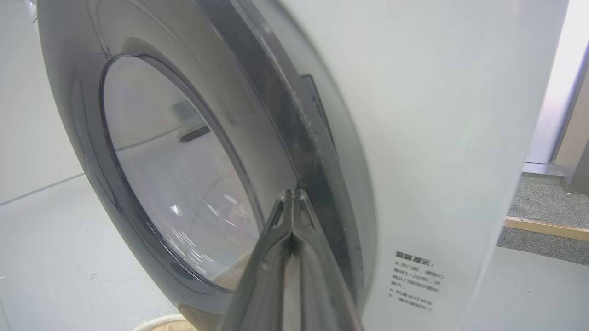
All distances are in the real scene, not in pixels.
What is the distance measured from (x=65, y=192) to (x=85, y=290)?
4.215 ft

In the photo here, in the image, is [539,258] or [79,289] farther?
[79,289]

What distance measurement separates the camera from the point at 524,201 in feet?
2.333

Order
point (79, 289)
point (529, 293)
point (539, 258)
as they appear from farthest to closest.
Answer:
1. point (79, 289)
2. point (539, 258)
3. point (529, 293)

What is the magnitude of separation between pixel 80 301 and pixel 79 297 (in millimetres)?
28

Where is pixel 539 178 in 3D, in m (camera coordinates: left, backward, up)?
(-0.907, -0.786, -0.048)

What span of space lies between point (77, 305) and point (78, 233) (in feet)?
1.945

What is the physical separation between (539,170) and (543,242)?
32.0 cm

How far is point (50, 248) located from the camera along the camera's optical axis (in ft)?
3.456

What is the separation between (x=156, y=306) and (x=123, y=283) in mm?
219

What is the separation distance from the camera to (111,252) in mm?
965

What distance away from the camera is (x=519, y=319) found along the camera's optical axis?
0.503 metres

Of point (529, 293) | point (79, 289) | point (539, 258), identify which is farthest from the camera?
point (79, 289)

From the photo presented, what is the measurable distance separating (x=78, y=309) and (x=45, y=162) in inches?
53.36

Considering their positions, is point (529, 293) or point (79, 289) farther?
point (79, 289)

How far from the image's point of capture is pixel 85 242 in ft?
3.475

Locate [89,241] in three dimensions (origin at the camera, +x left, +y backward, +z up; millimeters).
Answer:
(992, -1061, -372)

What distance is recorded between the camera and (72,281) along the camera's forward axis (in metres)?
0.829

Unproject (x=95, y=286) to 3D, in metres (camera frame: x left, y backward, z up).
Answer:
(0.731, -0.795, -0.447)

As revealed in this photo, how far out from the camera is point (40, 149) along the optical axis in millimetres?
1426

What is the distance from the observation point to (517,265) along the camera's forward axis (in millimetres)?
631

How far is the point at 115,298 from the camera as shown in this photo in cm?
73.6
